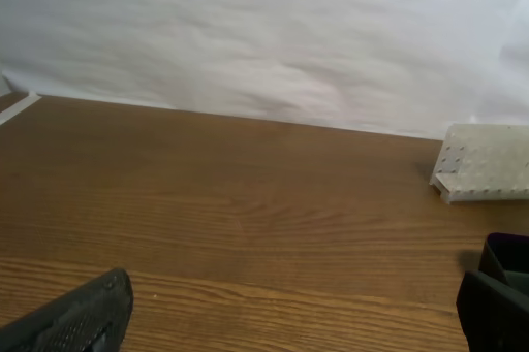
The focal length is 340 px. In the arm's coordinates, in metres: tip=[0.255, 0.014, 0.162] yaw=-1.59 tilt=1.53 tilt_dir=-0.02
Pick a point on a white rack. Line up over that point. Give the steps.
White rack: at (501, 161)
Where the gripper would land: below the image
Gap right in the image ≈ 0.264 m
Gap up in the image ≈ 0.335 m
Image right, in the arm's axes = (cos(yaw), sin(yaw)) = (cos(-1.59), sin(-1.59)) = (-0.019, -1.000)
Image up, in the arm's axes = (-sin(yaw), cos(yaw)) = (1.000, -0.019)
Move = gap right × image right + gap up × image up = 0.264 × (-0.019, -1.000) + 0.335 × (1.000, -0.019) = (0.330, -0.270) m
New position = tip + move = (0.255, 0.014) + (0.330, -0.270) = (0.585, -0.256) m
Distance to move = √(0.330² + (-0.270)²) = 0.426 m
Already lined up (within 0.02 m)? 0.426 ≥ 0.02, so no
